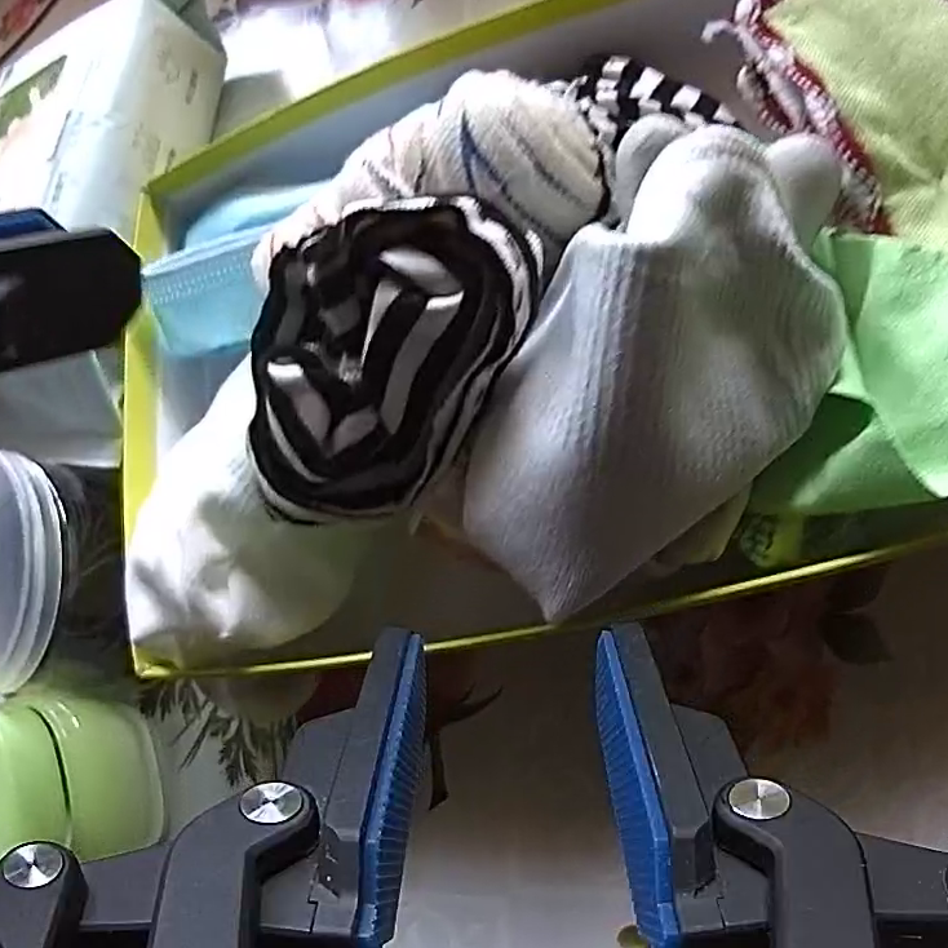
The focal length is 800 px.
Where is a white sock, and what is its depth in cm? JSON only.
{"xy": [685, 344], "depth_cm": 12.1}
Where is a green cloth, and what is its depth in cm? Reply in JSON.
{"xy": [900, 413], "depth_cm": 12.9}
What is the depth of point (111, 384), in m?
0.21
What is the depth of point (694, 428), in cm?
12.7
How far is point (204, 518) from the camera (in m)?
0.16
